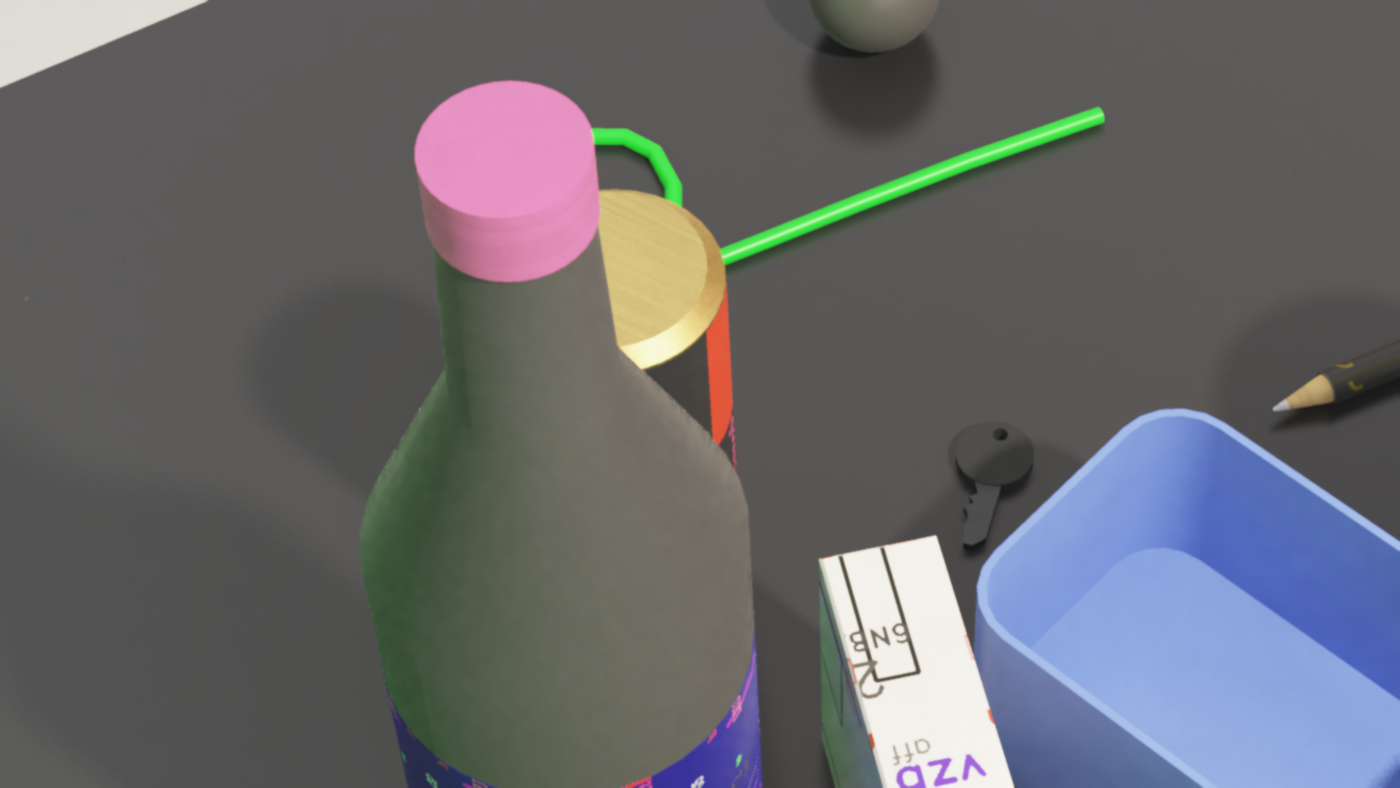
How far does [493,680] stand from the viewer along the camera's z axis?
0.635 metres

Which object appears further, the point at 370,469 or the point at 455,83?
the point at 455,83

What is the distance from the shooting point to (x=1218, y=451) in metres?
0.828

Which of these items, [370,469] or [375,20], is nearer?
[370,469]

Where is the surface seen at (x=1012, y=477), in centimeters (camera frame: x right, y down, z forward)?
(8.2, 2.2, 88.4)

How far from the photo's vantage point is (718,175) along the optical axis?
0.953 metres

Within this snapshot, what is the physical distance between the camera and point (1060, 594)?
84.8 centimetres

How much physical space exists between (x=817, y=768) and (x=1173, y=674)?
0.304 feet

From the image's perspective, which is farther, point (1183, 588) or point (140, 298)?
point (140, 298)

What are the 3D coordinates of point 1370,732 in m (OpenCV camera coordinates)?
(0.165, 0.083, 0.835)

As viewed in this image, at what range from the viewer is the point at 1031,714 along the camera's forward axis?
0.802 metres

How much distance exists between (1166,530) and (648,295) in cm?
17.7

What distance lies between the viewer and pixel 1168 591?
0.862m

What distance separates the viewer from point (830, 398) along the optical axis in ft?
2.972

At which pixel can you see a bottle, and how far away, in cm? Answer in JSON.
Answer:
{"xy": [552, 500], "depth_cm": 61.4}

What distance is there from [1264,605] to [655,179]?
0.215 metres

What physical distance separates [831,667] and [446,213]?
0.857 ft

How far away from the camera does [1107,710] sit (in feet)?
2.542
